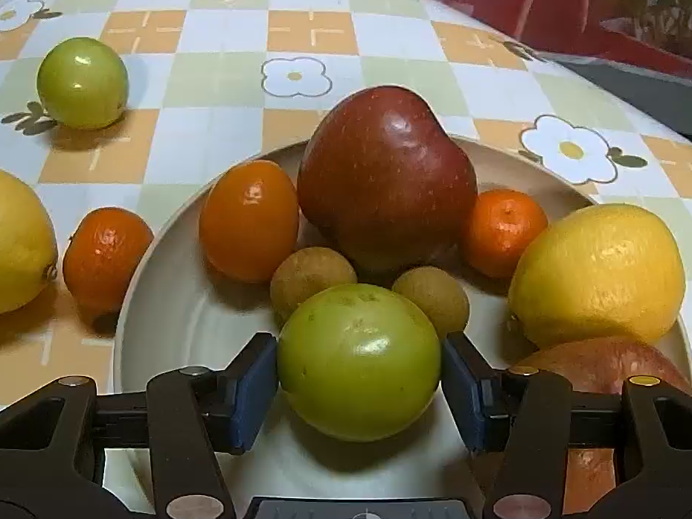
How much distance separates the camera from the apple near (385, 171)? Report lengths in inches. Roughly 6.9 inches
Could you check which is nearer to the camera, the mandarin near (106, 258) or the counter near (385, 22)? The mandarin
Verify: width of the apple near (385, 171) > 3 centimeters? Yes
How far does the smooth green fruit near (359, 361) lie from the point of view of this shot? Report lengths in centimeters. Roughly 12.8 centimeters
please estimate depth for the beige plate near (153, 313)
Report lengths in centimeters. Roughly 17.5 centimeters
